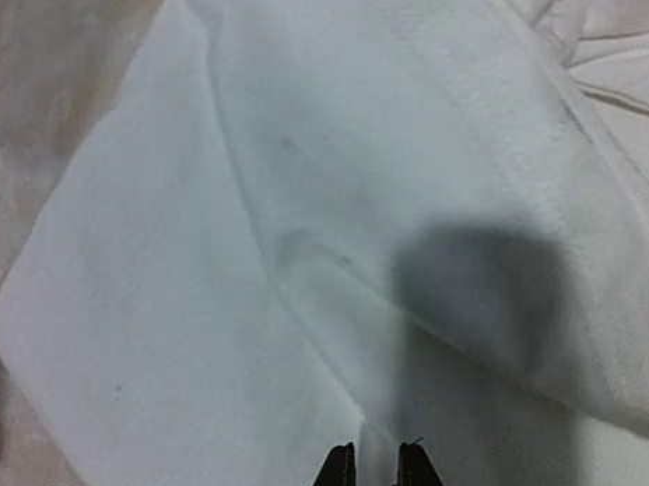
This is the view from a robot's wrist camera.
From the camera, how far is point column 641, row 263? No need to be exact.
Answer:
Somewhere near 8 cm.
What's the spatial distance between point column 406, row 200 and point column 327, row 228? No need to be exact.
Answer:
That's roughly 2 cm.
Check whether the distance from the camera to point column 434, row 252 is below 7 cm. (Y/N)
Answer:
N
